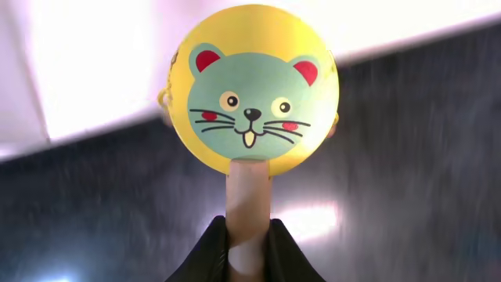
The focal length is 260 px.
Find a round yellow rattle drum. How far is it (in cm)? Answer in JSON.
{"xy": [249, 97], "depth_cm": 7.0}
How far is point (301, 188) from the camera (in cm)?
22.9
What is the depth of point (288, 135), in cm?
7.2
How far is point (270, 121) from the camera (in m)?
0.071
